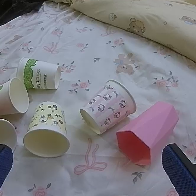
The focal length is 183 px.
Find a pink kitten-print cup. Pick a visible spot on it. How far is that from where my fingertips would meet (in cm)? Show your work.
Where the fingertips would meet: pixel (88, 144), depth: about 12.9 cm
Pink kitten-print cup: pixel (109, 110), depth: about 26.9 cm
Ahead = object depth - fingertip depth = 26.9 - 12.9 = 14.0 cm
Right of the fingertips: about 3.3 cm
Down from the fingertips: about -1.2 cm
Total distance = sqrt(ahead^2 + right^2 + down^2) = sqrt(14.0^2 + 3.3^2 + (-1.2)^2) = 14.4 cm
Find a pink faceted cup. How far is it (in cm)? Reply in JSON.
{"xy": [146, 130], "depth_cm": 22.9}
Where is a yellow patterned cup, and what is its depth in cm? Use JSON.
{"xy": [48, 130], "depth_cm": 24.4}
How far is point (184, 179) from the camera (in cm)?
7.8
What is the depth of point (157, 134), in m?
0.23
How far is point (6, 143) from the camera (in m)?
0.28
